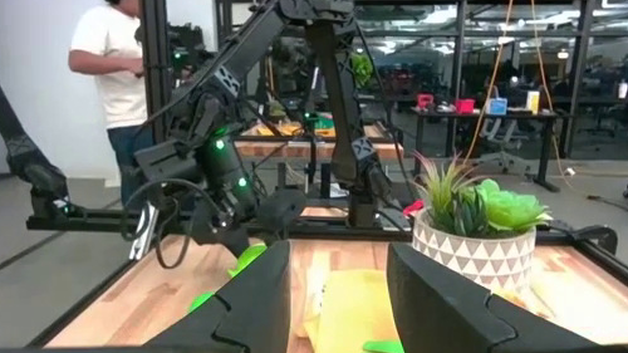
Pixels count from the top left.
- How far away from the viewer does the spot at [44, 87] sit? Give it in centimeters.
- 372.2 cm
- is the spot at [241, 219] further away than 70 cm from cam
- no
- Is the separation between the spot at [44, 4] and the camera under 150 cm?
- no
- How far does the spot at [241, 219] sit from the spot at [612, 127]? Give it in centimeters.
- 447.2 cm
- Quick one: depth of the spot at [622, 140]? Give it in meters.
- 3.900 m
